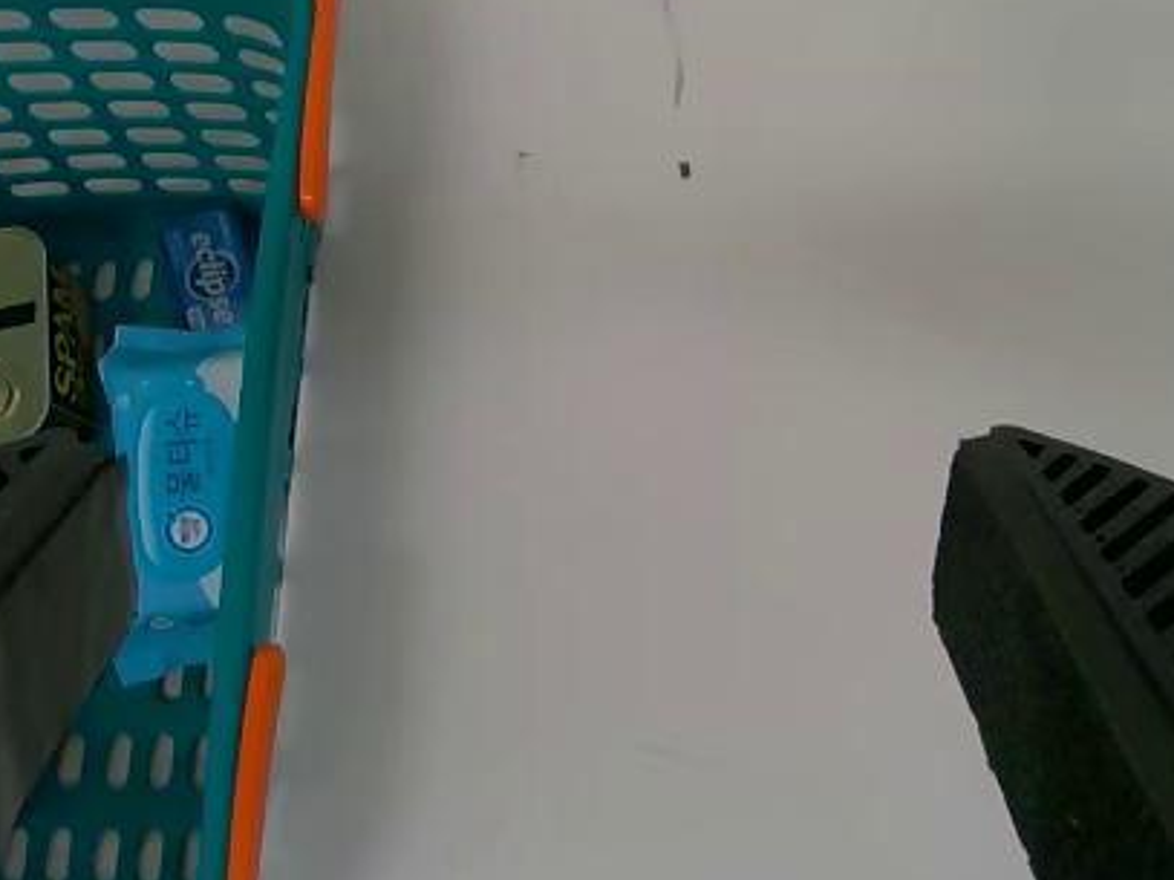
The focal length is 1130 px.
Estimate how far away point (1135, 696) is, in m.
0.08
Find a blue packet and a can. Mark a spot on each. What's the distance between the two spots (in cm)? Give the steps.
Blue packet: at (171, 382), depth ≈ 46.3 cm
Can: at (7, 330), depth ≈ 47.5 cm
Difference in the image plane ≈ 7.8 cm
Depth difference = 47.5 - 46.3 = 1.2 cm
Total distance = √(difference in the image plane² + depth difference²) = √(7.8² + 1.2²) = 7.9 cm
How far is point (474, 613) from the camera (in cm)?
34.8
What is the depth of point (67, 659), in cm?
9.9
